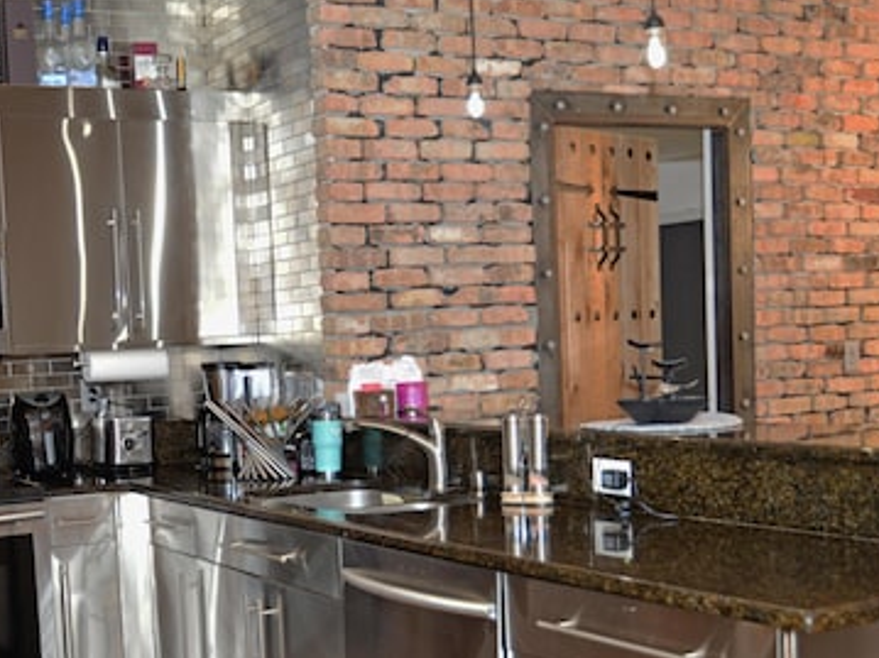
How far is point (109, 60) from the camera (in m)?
5.025
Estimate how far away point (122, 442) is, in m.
5.020
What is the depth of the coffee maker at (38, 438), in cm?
504.7
